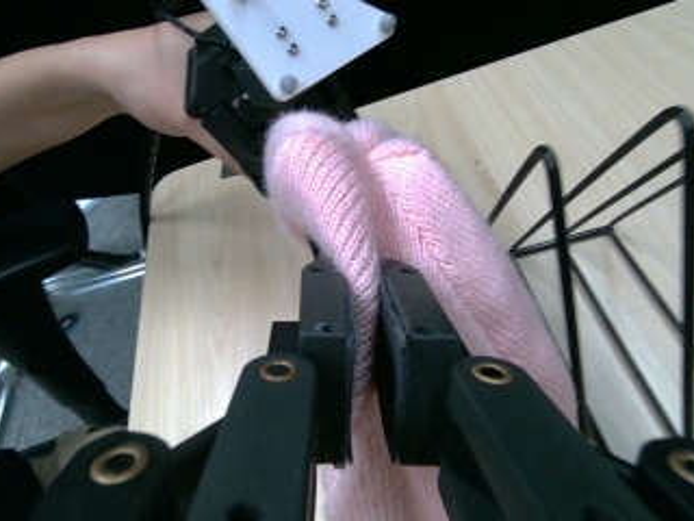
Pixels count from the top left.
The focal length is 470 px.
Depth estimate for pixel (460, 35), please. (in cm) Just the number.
111.1
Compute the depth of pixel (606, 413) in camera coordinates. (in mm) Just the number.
250
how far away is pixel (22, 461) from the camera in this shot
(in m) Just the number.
0.408
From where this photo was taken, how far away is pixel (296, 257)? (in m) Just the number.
0.356
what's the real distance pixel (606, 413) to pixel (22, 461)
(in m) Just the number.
0.469
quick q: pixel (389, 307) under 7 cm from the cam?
No
